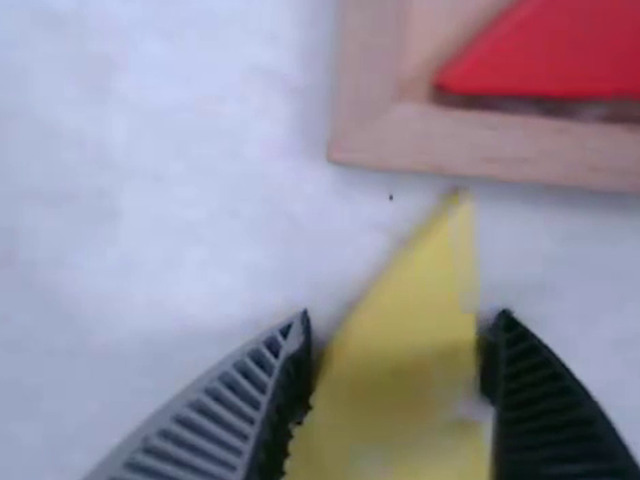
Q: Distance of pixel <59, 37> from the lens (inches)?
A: 4.3 in.
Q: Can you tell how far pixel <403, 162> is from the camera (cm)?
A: 11.0 cm.
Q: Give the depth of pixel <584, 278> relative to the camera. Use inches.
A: 4.8 in.
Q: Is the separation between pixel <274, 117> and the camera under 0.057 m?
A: Nope.
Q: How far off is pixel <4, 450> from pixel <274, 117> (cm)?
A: 10.4 cm.
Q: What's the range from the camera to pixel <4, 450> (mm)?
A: 149 mm.
